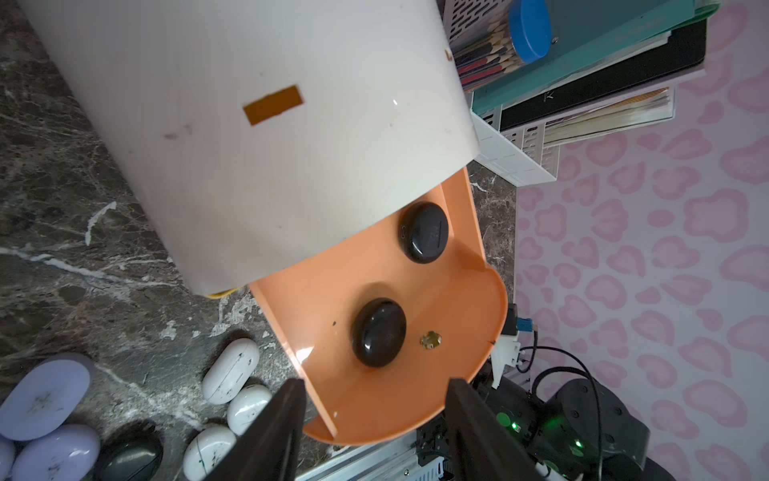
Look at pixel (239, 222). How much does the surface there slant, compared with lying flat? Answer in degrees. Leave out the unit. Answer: 43
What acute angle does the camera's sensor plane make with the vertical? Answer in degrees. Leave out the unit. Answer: 53
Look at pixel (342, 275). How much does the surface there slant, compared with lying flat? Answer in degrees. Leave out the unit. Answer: 6
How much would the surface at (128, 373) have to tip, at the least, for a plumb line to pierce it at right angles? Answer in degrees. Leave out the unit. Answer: 0
